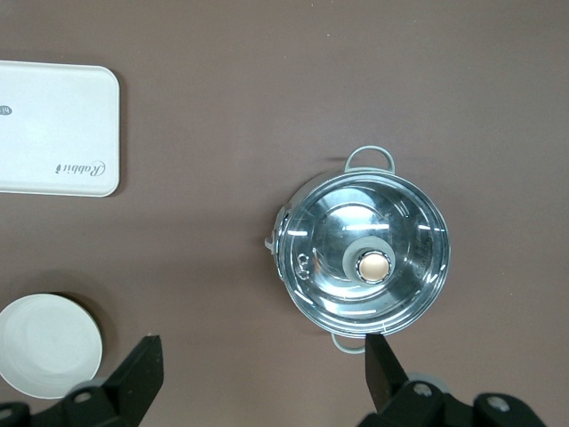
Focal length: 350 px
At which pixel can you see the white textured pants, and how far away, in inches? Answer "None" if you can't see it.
None

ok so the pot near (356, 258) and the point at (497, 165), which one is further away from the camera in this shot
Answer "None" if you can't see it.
point at (497, 165)

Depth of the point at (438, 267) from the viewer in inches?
19.9

